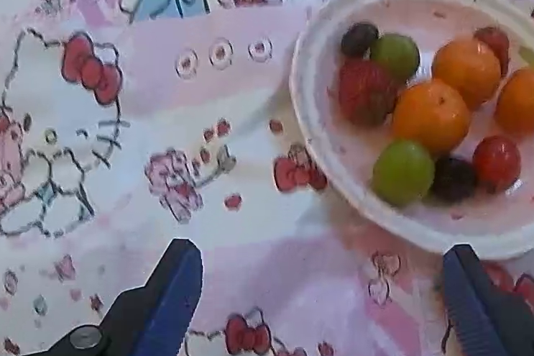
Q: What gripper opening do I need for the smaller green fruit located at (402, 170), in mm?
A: 31 mm
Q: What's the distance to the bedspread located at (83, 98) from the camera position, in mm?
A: 229 mm
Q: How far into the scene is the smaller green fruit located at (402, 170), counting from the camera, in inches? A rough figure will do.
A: 9 in
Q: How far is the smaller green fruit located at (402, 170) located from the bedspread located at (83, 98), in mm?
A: 181 mm
